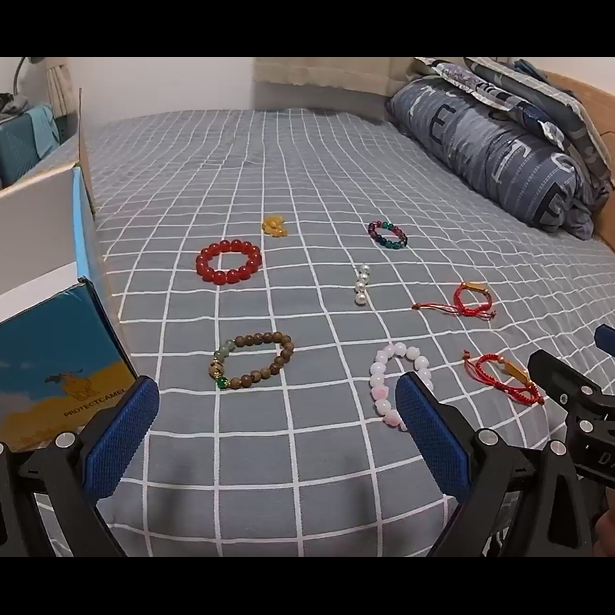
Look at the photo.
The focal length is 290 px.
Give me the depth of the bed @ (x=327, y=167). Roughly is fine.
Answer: Approx. 67 cm
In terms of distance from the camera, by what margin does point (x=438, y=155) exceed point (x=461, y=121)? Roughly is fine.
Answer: Approx. 17 cm
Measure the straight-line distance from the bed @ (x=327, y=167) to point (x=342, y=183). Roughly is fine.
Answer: Approx. 13 cm
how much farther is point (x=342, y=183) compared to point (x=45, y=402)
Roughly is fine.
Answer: Approx. 46 cm
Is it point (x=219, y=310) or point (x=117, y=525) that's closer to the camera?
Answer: Point (x=117, y=525)
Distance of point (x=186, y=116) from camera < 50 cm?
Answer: Nope
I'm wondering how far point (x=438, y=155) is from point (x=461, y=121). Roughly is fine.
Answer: Approx. 18 cm
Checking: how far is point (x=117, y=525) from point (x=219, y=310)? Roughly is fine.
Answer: Approx. 20 cm
